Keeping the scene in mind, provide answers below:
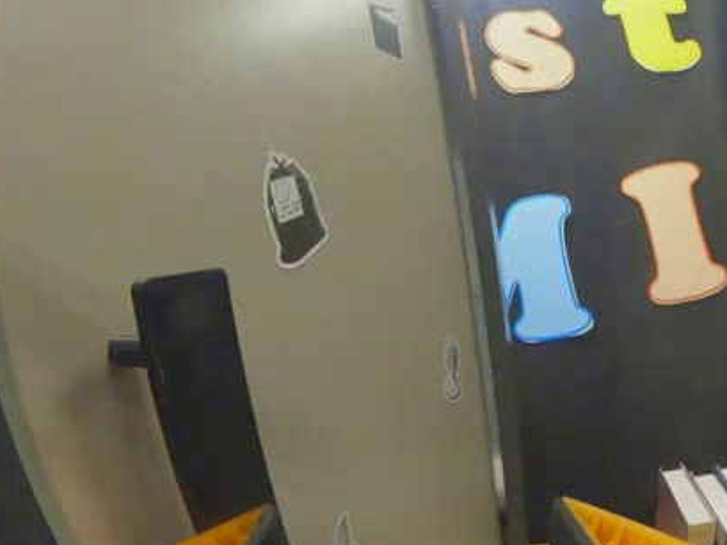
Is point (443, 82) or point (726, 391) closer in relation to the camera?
point (443, 82)

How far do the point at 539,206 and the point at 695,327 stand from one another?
37.8 centimetres

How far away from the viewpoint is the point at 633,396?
92.2 centimetres

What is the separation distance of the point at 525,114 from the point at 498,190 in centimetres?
17.8

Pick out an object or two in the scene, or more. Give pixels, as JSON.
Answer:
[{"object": "dark handle", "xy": [201, 410]}]

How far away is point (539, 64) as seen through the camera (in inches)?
39.92

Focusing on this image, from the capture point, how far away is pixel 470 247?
0.398 metres

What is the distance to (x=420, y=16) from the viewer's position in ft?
1.248

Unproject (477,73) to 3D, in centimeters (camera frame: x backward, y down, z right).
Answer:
(-103.6, -43.6, 21.1)

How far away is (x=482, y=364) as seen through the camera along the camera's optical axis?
0.401m

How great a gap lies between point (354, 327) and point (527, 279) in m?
0.780

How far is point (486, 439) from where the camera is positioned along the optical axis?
1.300 ft

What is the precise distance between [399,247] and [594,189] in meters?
0.785

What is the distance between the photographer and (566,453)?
0.945 metres

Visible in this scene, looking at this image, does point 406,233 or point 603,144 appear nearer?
point 406,233

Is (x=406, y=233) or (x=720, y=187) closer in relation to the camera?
(x=406, y=233)

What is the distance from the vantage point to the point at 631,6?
993 millimetres

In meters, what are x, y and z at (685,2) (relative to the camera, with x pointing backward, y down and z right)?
(-0.972, -0.662, 0.667)
